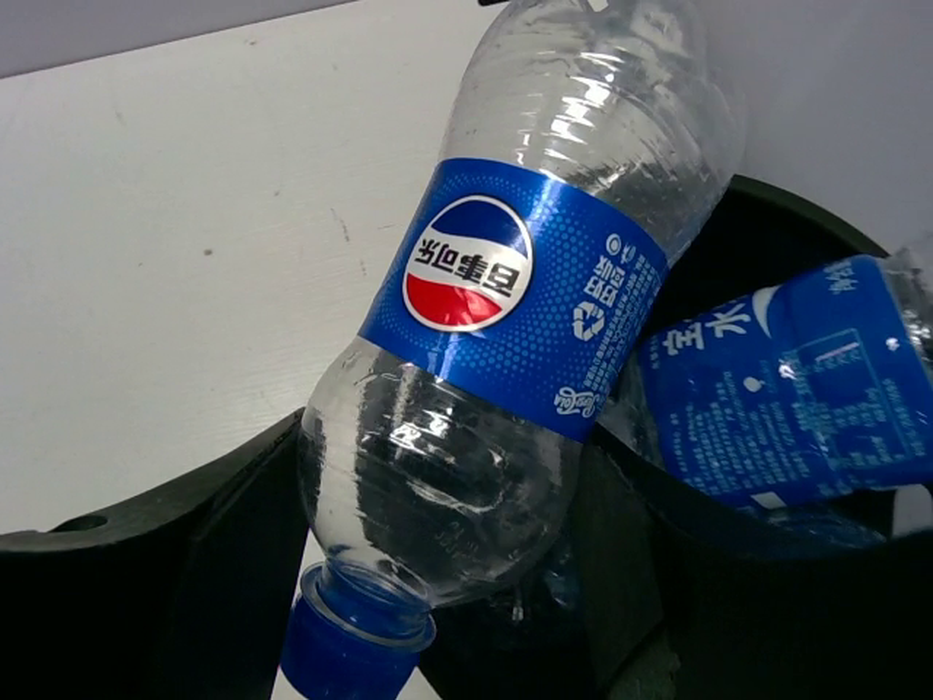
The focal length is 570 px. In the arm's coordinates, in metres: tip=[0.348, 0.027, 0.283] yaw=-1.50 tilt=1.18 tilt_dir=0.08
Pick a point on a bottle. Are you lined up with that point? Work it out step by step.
Bottle: pixel (591, 152)
Going straight down, the gripper lands at: (442, 422)
Error right in the picture ~ 0.033 m
Error up in the picture ~ 0.047 m
Picture right, in the arm's axes = (cos(yaw), sin(yaw)) = (cos(-1.50), sin(-1.50)) = (0.071, -0.997)
Picture up, in the arm's axes = (-sin(yaw), cos(yaw)) = (0.997, 0.071)
Move = error right * picture right + error up * picture up = 0.033 * (0.071, -0.997) + 0.047 * (0.997, 0.071) = (0.049, -0.030) m
Target = tip + move = (0.348, 0.027) + (0.049, -0.030) = (0.397, -0.003) m
Length of the move = sqrt(0.049**2 + (-0.030)**2) = 0.057 m
Lined up (within 0.02 m)? 0.057 >= 0.02, so no
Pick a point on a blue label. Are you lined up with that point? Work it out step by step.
Blue label: pixel (516, 295)
Going straight down, the gripper lands at: (442, 422)
Error right in the picture ~ 0.018 m
Error up in the picture ~ 0.016 m
Picture right, in the arm's axes = (cos(yaw), sin(yaw)) = (cos(-1.50), sin(-1.50)) = (0.071, -0.997)
Picture up, in the arm's axes = (-sin(yaw), cos(yaw)) = (0.997, 0.071)
Move = error right * picture right + error up * picture up = 0.018 * (0.071, -0.997) + 0.016 * (0.997, 0.071) = (0.017, -0.017) m
Target = tip + move = (0.348, 0.027) + (0.017, -0.017) = (0.365, 0.010) m
Length of the move = sqrt(0.017**2 + (-0.017)**2) = 0.024 m
Lined up (within 0.02 m)? 0.024 >= 0.02, so no
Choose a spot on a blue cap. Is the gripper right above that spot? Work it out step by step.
Blue cap: pixel (357, 640)
Going straight down, the gripper lands at: (442, 422)
Error right in the picture ~ -0.012 m
Error up in the picture ~ -0.047 m
Picture right, in the arm's axes = (cos(yaw), sin(yaw)) = (cos(-1.50), sin(-1.50)) = (0.071, -0.997)
Picture up, in the arm's axes = (-sin(yaw), cos(yaw)) = (0.997, 0.071)
Move = error right * picture right + error up * picture up = -0.012 * (0.071, -0.997) + (-0.047) * (0.997, 0.071) = (-0.048, 0.009) m
Target = tip + move = (0.348, 0.027) + (-0.048, 0.009) = (0.300, 0.036) m
Length of the move = sqrt((-0.048)**2 + 0.009**2) = 0.049 m
Lined up (within 0.02 m)? 0.049 >= 0.02, so no
